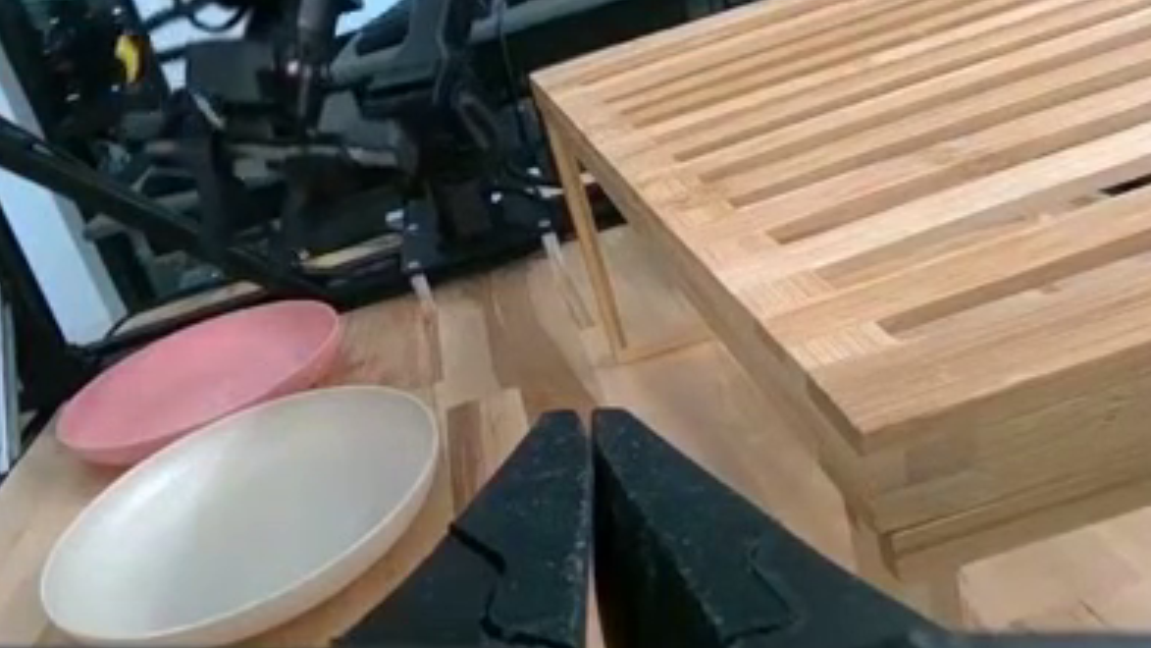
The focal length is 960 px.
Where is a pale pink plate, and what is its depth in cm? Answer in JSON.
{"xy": [254, 354], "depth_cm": 72.1}
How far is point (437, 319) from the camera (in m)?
0.70
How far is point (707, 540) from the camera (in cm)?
7.2
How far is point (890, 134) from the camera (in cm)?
24.6
